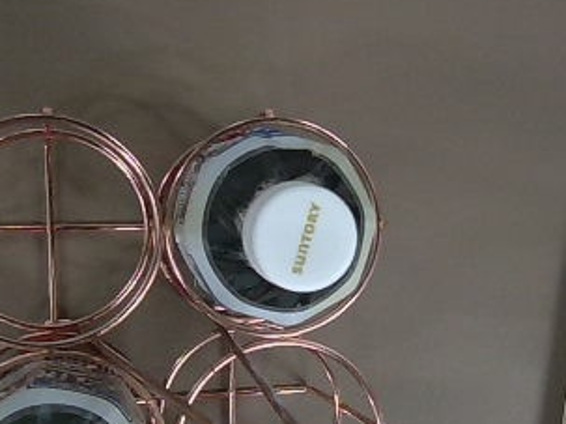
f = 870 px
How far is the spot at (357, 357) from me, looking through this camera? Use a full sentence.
Seen from the camera, the spot at (357, 357) lies at a depth of 18.2 inches.
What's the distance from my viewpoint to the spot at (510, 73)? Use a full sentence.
The estimated depth of the spot at (510, 73) from the camera is 19.1 inches.
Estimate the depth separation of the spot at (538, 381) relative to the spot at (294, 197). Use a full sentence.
The camera's distance to the spot at (538, 381) is greater than its distance to the spot at (294, 197) by 9.8 inches.
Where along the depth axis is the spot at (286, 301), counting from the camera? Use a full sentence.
In this image, the depth of the spot at (286, 301) is roughly 10.5 inches.
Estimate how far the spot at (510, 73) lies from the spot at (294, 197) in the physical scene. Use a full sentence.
A string stretched from the spot at (294, 197) to the spot at (510, 73) would measure 11.3 inches.
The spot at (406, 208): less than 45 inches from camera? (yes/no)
Yes
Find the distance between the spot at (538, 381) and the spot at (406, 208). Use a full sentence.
The distance from the spot at (538, 381) to the spot at (406, 208) is 5.0 inches.
